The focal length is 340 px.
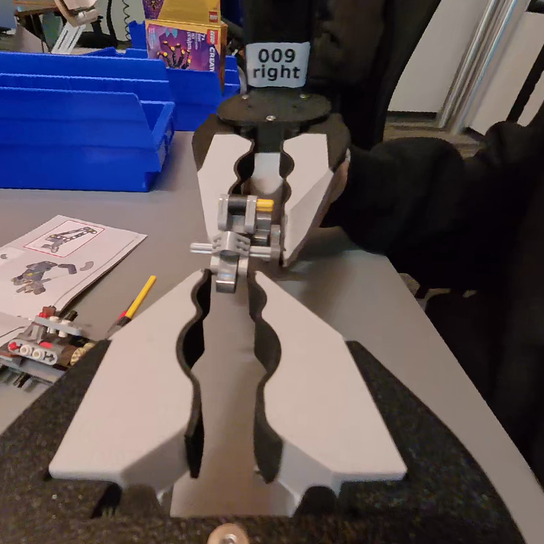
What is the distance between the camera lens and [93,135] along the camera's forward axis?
13.68 inches

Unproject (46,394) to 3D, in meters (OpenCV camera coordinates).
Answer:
(-0.052, 0.028, 0.070)

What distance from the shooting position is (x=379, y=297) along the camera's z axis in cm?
29.1

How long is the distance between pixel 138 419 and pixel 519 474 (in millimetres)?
207

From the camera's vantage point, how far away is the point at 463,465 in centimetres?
6.6

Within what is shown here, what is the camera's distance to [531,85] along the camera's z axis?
2.808 feet

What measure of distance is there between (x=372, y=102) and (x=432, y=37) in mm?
3160

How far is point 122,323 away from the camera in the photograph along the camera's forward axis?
0.651 ft

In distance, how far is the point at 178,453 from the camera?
0.207ft

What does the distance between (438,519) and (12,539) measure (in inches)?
2.72

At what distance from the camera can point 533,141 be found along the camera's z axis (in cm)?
31.2

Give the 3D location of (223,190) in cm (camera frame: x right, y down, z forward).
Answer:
(-2.7, -4.0, 18.1)

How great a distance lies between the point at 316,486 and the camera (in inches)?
2.32

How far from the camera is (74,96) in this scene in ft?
1.057

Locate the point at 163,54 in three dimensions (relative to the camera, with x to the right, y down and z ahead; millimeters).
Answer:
(-210, -398, 671)
